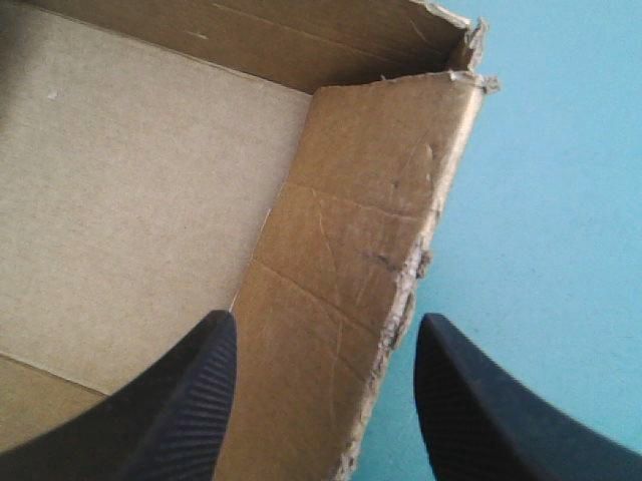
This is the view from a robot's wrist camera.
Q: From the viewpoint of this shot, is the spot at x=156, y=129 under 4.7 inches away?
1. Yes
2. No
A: 2
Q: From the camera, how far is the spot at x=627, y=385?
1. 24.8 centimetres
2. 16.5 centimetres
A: 1
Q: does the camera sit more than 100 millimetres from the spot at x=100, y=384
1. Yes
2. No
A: 1
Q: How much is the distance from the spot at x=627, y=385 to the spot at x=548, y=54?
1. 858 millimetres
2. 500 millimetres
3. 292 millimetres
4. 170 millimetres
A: 4
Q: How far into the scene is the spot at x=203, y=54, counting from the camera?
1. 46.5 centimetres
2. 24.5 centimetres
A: 2
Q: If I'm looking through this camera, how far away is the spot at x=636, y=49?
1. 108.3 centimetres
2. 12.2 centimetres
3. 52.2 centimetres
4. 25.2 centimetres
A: 4
